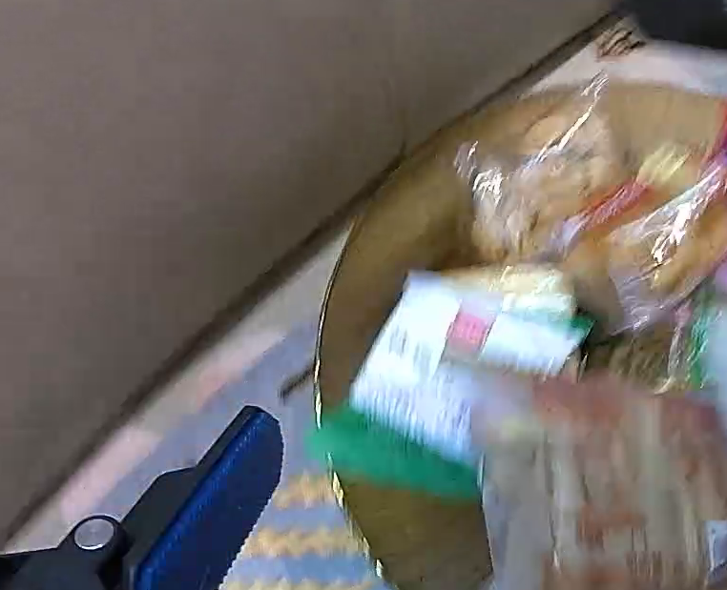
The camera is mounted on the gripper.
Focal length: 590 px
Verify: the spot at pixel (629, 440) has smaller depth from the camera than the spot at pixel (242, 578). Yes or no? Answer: yes
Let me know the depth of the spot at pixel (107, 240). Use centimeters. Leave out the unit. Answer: 21.7
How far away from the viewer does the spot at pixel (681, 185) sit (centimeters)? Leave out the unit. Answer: 17.6
